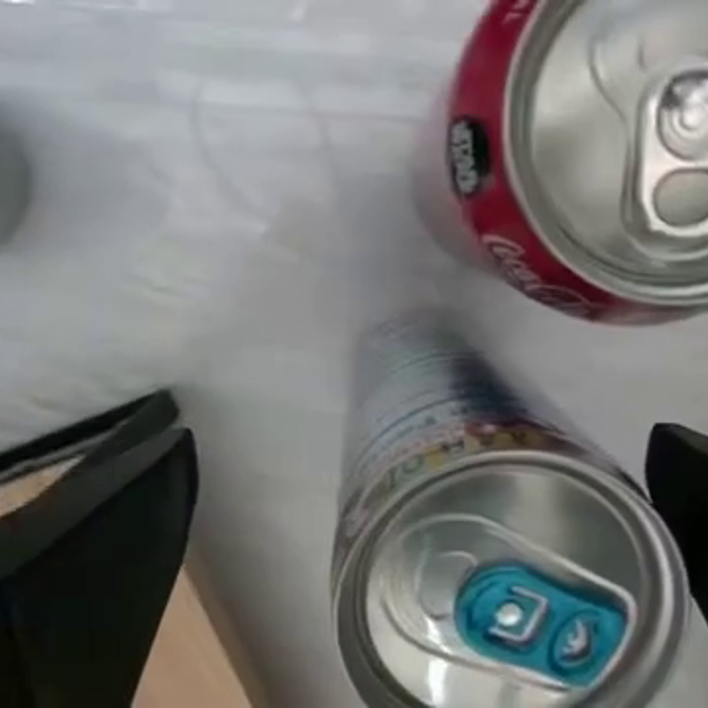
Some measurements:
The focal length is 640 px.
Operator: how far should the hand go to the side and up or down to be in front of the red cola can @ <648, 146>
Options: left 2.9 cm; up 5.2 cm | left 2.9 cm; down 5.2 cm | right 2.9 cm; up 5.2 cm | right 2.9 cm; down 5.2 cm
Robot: right 2.9 cm; up 5.2 cm
